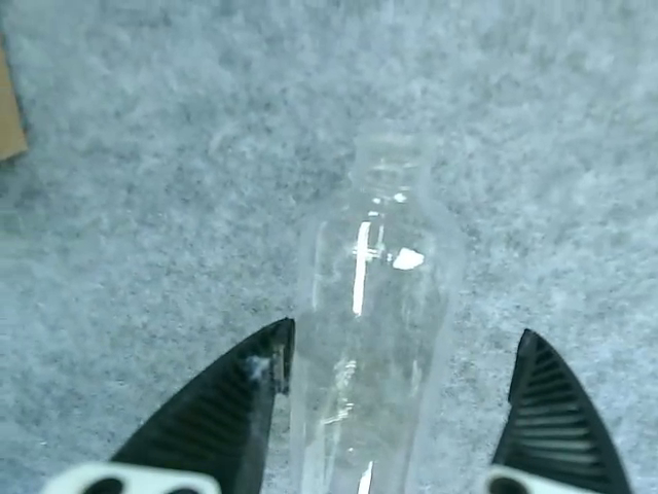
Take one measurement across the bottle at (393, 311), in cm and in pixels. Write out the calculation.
Real size ≈ 4.9 cm
Edges: (297, 305), (451, 316)
Apparent size = √((451 − 297)² + (316 − 305)²) = 154 px
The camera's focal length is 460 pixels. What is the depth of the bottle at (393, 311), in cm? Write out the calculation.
Distance = focal length × real size / apparent size = 460 × 4.9 / 154 = 14.6 cm
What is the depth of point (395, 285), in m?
0.14
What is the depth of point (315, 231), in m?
0.14
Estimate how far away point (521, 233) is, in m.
0.13
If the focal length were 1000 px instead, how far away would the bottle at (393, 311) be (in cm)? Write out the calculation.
Distance = focal length × real size / apparent size = 1000 × 4.9 / 154 = 31.8 cm
